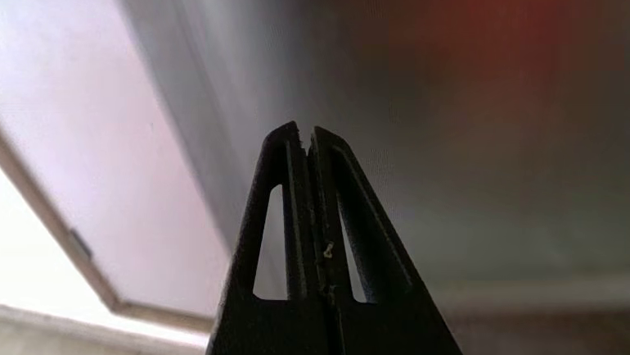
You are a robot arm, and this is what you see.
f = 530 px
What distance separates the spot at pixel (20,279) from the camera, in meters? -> 1.338m.
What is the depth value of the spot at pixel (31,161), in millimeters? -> 973mm.
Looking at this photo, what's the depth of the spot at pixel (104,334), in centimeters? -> 144.2cm.
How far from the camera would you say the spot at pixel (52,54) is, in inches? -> 29.4in.
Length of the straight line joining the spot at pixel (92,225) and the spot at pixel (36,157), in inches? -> 8.0in.
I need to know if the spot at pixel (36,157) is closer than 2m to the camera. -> Yes.
